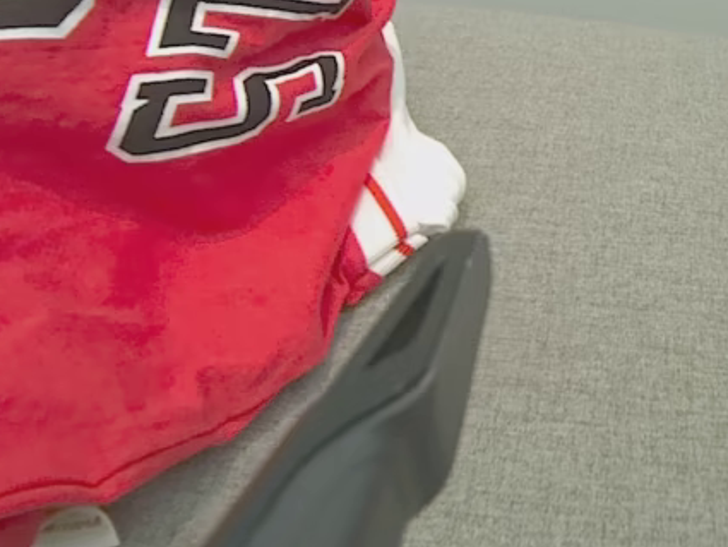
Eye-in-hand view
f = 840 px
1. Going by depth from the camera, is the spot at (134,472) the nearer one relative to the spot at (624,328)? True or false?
true
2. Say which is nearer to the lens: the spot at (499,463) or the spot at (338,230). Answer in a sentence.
Weighing the spot at (499,463) against the spot at (338,230) for camera distance, the nearer is the spot at (499,463).
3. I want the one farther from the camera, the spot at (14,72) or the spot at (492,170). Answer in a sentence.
Measured from the camera, the farther of the spot at (14,72) and the spot at (492,170) is the spot at (492,170).
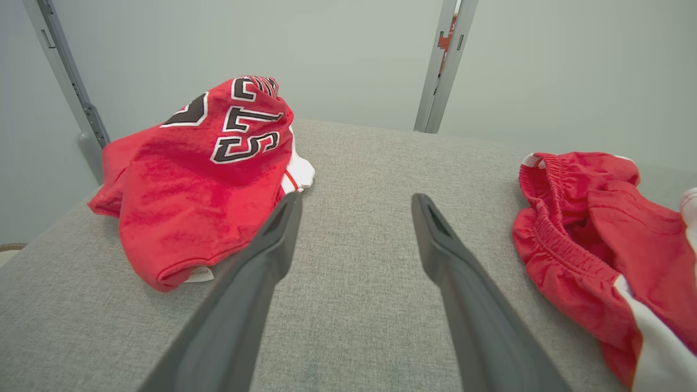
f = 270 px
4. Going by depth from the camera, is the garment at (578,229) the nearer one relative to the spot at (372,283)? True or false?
false
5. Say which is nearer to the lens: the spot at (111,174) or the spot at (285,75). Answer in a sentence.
Weighing the spot at (111,174) against the spot at (285,75) for camera distance, the nearer is the spot at (111,174).
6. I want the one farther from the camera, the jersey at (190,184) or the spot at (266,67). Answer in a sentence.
Measured from the camera, the farther of the jersey at (190,184) and the spot at (266,67) is the spot at (266,67).
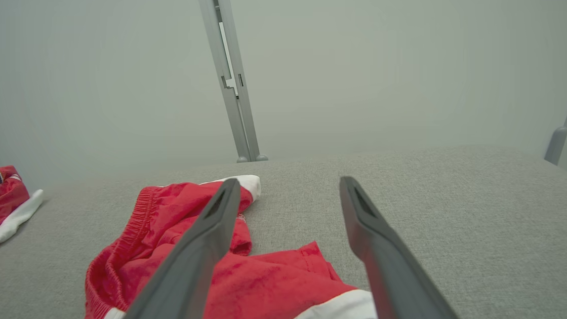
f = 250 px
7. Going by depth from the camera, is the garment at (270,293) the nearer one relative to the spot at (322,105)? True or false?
true
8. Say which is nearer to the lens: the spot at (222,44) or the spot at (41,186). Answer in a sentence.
Weighing the spot at (222,44) against the spot at (41,186) for camera distance, the nearer is the spot at (222,44).
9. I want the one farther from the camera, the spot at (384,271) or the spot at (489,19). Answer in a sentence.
Measured from the camera, the farther of the spot at (384,271) and the spot at (489,19) is the spot at (489,19).
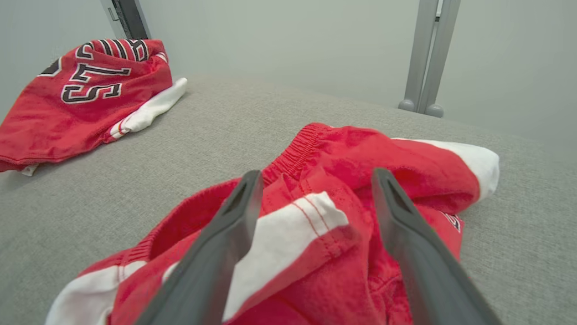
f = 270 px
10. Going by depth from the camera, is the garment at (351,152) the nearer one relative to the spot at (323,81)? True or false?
true
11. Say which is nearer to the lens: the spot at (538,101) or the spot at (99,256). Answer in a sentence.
Weighing the spot at (538,101) against the spot at (99,256) for camera distance, the nearer is the spot at (99,256).
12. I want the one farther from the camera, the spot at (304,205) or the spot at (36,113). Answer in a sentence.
Measured from the camera, the farther of the spot at (304,205) and the spot at (36,113) is the spot at (36,113).
